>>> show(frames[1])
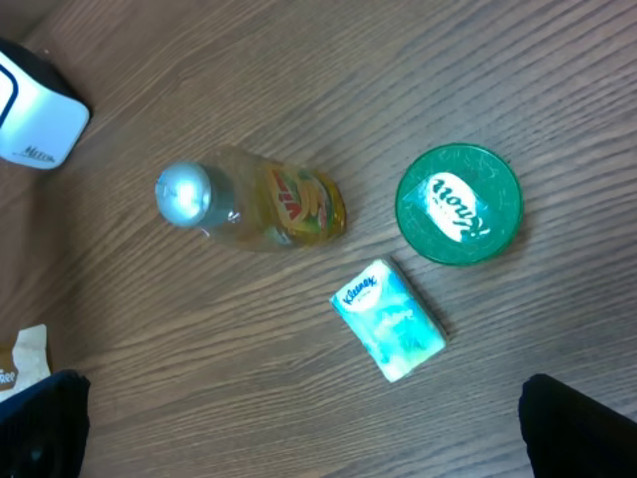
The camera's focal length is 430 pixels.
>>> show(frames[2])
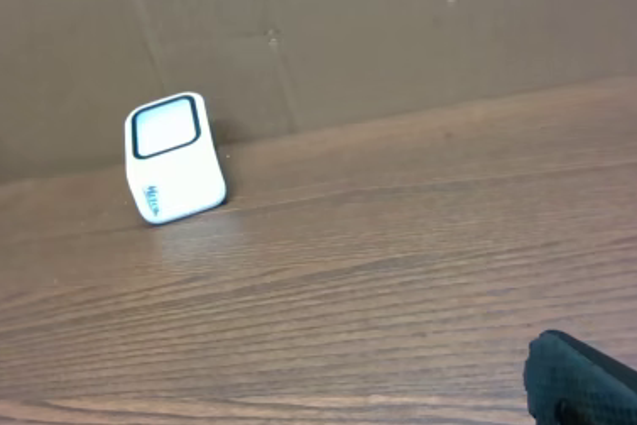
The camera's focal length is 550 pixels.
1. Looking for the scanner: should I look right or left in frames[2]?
left
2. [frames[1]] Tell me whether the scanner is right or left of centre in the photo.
left
